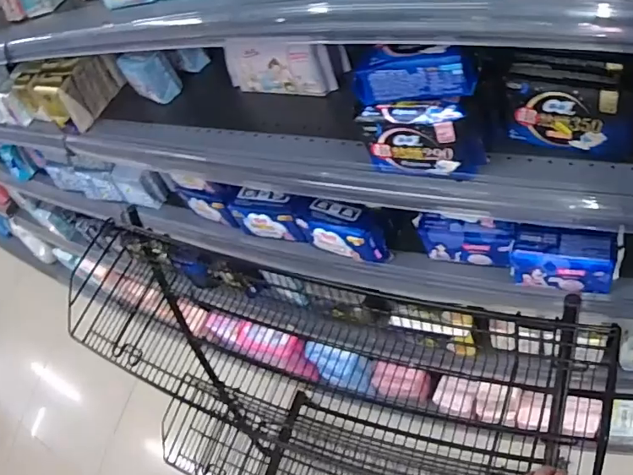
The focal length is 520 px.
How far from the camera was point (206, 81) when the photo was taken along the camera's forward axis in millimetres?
976

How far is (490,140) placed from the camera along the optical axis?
0.59m

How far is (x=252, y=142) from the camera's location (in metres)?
0.79

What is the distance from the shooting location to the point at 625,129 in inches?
19.29

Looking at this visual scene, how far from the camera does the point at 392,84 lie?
53.5 cm

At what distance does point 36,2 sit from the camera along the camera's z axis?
2.596 ft

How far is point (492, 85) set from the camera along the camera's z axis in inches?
21.78

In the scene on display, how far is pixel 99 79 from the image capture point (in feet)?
3.24

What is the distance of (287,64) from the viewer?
748 mm
